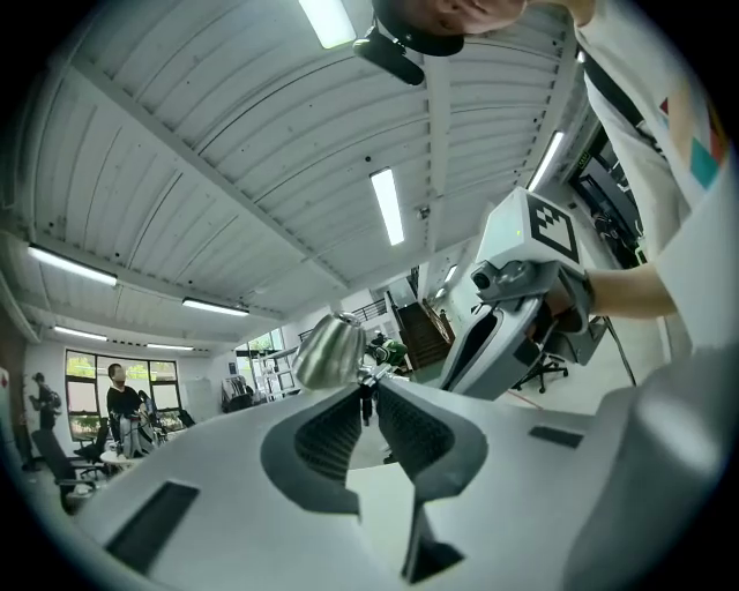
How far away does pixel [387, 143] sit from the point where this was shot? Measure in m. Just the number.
1.48
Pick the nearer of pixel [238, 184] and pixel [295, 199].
pixel [238, 184]
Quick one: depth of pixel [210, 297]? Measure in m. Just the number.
2.22
